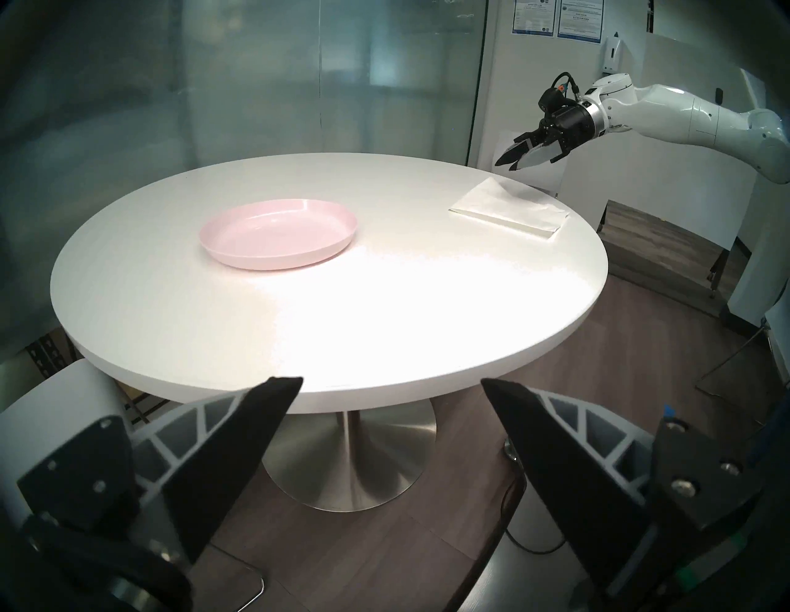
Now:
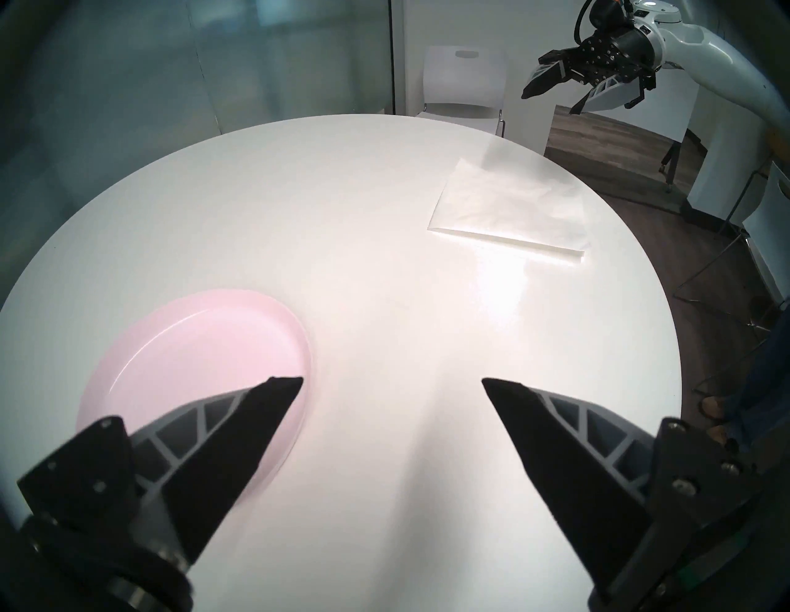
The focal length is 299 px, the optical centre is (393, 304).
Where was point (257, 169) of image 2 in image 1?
[344, 170]
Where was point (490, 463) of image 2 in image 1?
[437, 284]
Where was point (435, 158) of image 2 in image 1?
[470, 185]
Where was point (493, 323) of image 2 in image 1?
[468, 245]
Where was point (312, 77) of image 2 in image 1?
[400, 135]
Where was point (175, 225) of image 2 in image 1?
[283, 182]
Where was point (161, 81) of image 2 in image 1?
[288, 101]
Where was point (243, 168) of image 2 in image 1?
[335, 169]
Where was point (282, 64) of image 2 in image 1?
[379, 118]
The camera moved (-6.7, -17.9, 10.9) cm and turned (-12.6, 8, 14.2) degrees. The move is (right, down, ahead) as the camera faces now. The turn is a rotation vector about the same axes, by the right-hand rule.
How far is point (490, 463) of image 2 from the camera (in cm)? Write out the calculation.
Same point in image 1: (437, 284)
Lens distortion: small
With the camera's turn undone = (437, 284) rotated by (12.6, -8, -14.2) degrees = (381, 211)
Parallax in y = 211 − 463 = -252 px
Pixels from centre = 211 − 304 = -93 px
Depth = (focal length × move down − pixels from centre × move ahead) ÷ parallax = (299 × (-17.9) − (-93) × 10.9) ÷ (-252) = (-5352.1 − (-1013.7)) ÷ (-252) = -4338.4 ÷ (-252) = 17.2 cm
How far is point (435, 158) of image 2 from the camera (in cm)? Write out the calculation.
Same point in image 1: (470, 185)
Lens distortion: small
With the camera's turn undone = (470, 185) rotated by (12.6, -8, -14.2) degrees = (391, 92)
Parallax in y = 92 − 158 = -66 px
Pixels from centre = 92 − 304 = -212 px
Depth = (focal length × move down − pixels from centre × move ahead) ÷ parallax = (299 × (-17.9) − (-212) × 10.9) ÷ (-66) = (-5352.1 − (-2310.8)) ÷ (-66) = -3041.3 ÷ (-66) = 46.1 cm
